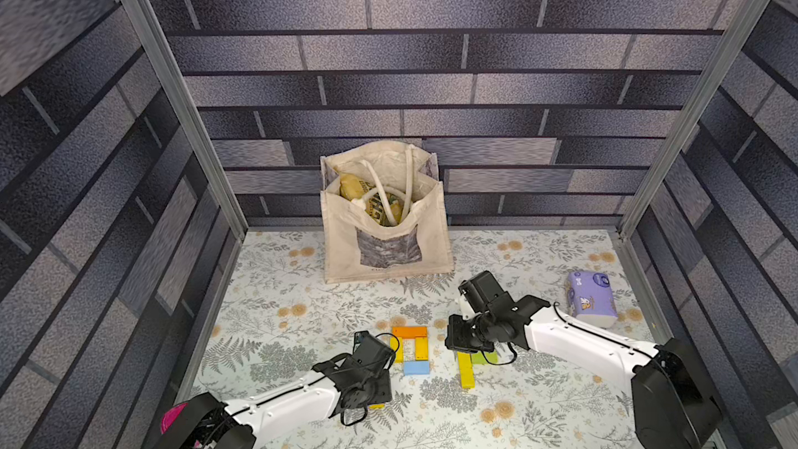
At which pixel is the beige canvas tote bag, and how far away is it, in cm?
(385, 208), 97.5 cm
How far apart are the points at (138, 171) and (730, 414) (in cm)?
133.6
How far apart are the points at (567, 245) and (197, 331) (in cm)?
105.6
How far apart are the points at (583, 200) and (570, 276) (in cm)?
27.5
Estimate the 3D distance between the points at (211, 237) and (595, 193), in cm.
110.1
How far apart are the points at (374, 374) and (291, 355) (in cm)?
33.3
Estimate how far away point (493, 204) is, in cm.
122.0
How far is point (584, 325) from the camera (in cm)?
57.6
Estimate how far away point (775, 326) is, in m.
0.753
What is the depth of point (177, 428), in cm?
45.4
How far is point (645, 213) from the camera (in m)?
1.194
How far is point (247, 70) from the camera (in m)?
0.898
